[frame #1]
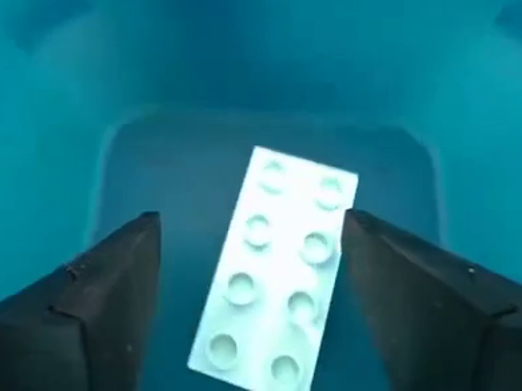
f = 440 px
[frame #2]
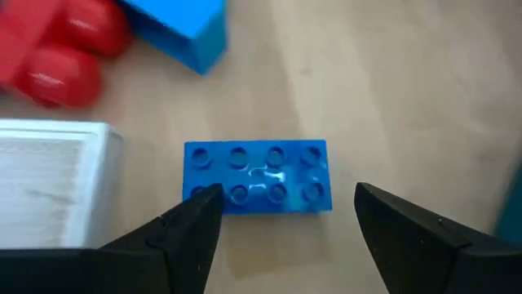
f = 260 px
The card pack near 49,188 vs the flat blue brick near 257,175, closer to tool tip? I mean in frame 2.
The flat blue brick.
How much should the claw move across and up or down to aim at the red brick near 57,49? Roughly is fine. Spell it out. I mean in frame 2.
Left: ten centimetres and up: six centimetres.
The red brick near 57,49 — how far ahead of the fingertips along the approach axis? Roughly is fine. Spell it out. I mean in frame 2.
Three centimetres.
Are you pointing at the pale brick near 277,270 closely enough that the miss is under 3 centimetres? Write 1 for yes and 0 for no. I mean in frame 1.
1
